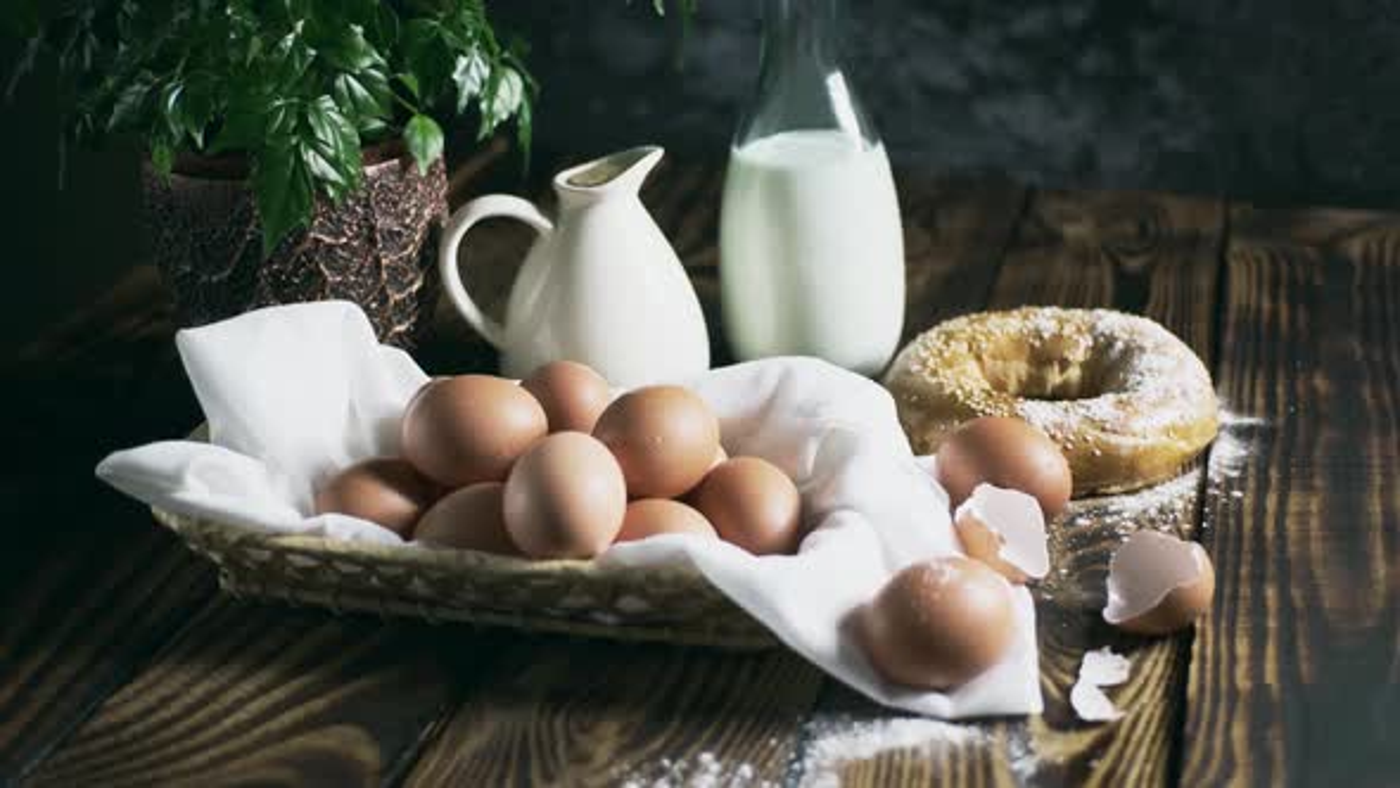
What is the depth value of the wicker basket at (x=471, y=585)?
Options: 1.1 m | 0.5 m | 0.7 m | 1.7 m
1.1 m
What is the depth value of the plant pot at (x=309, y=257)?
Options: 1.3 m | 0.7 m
1.3 m
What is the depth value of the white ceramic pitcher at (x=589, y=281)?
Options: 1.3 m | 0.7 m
1.3 m
